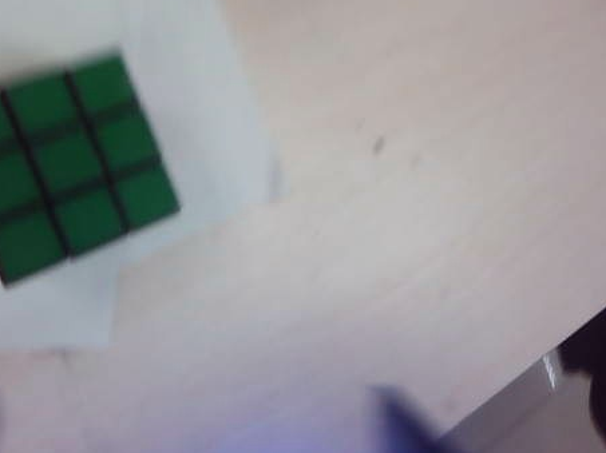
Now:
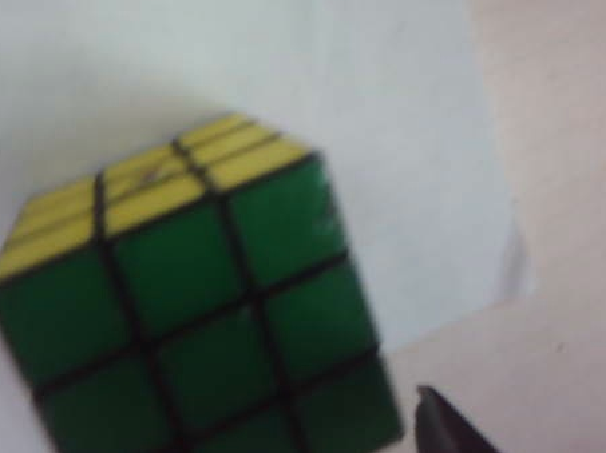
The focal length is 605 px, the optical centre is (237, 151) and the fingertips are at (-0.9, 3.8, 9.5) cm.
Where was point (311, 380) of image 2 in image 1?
[122, 172]
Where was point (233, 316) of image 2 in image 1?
[76, 132]
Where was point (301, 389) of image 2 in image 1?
[117, 177]
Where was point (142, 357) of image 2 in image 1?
[23, 151]
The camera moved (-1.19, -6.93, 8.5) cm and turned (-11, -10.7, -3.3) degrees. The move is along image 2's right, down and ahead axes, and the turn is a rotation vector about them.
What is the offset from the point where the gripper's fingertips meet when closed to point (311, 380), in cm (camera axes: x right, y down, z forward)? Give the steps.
Match in image 1: (122, 172)
Lens distortion: small
With the camera's turn undone = (122, 172) rotated by (11, 10.7, 3.3) degrees = (238, 52)
Shift in y = 52 − 380 = -328 px
Pixels from centre = 52 − 151 = -99 px
Depth = (focal length × move down − pixels from centre × move ahead) / shift = (605 × (-6.93) − (-99) × 8.5) / (-328) = (-4192.65 − (-841.5)) / (-328) = -3351.15 / (-328) = 10.2 cm
Right of the camera = (x − centre x) × depth / focal length = (311 − 237) × 10.2 / 605 = 1.2 cm
Down from the camera = (y − centre y) × depth / focal length = (380 − 151) × 10.2 / 605 = 3.9 cm
From the fingertips = (right, down, depth) − fingertips = (1.2, 3.9, 10.2) − (-0.9, 3.8, 9.5) = (2.1, 0.1, 0.7) cm
Between the fingers? maybe
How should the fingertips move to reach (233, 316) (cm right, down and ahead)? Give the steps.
Match in image 1: (76, 132)
Lens distortion: small
With the camera's turn undone = (76, 132) rotated by (11, 10.7, 3.3) degrees = (195, 10)
Shift in y = 10 − 316 = -306 px
Pixels from centre = 10 − 151 = -141 px
Depth = (focal length × move down − pixels from centre × move ahead) / shift = (605 × (-6.93) − (-141) × 8.5) / (-306) = (-4192.65 − (-1198.5)) / (-306) = -2994.15 / (-306) = 9.8 cm
Right of the camera = (x − centre x) × depth / focal length = (233 − 237) × 9.8 / 605 = -0.1 cm
Down from the camera = (y − centre y) × depth / focal length = (316 − 151) × 9.8 / 605 = 2.7 cm
From the fingertips = (right, down, depth) − fingertips = (-0.1, 2.7, 9.8) − (-0.9, 3.8, 9.5) = (0.8, -1.1, 0.3) cm
Between the fingers? maybe
